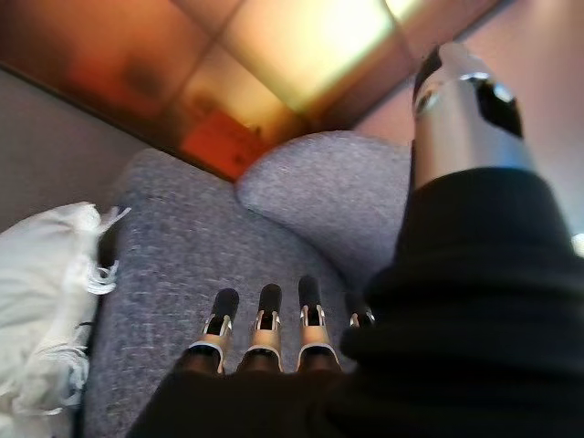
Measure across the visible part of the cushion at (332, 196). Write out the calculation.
Actual size: about 27.6 cm
Edge pixels: (303, 236), (376, 139)
Size in pixels = sqrt((376 - 303)^2 + (236 - 139)^2) = 121 px
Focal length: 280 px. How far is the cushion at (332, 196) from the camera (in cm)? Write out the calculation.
Depth = focal length * actual size / size in pixels = 280 * 27.6 / 121 = 63.9 cm
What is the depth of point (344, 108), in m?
1.118
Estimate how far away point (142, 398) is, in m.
0.291
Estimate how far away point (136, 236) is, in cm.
38.5
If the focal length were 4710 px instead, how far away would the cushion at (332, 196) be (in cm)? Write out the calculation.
Depth = focal length * actual size / size in pixels = 4710 * 27.6 / 121 = 1074.3 cm
